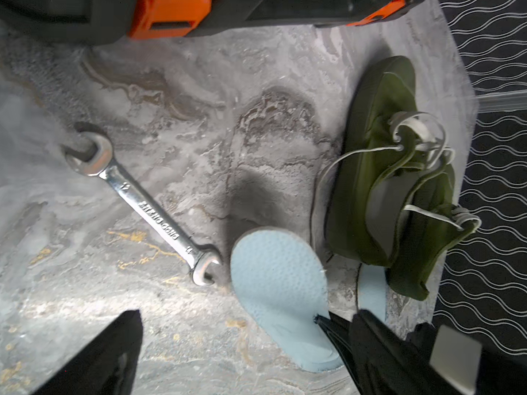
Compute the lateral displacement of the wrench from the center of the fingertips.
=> 75 mm to the left or so.
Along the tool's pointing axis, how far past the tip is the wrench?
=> About 91 mm along the axis.
